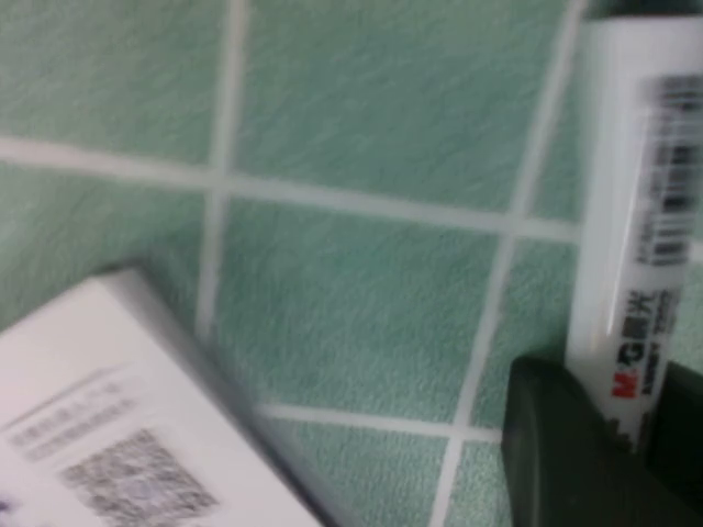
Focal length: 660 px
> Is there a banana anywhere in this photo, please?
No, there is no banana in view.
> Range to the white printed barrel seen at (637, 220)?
About 9.2 centimeters.
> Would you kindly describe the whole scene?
A green surface with a grid of white lines fills the background. A white item printed with a barcode and a red and black logo is by dark gripper fingers on the right, and a white box with a QR code sits at the lower left.
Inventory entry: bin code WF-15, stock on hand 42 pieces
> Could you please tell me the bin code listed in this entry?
WF-15
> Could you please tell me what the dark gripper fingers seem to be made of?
Black plastic or rubber
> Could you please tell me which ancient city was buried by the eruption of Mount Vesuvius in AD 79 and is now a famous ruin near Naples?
The city was Pompeii.
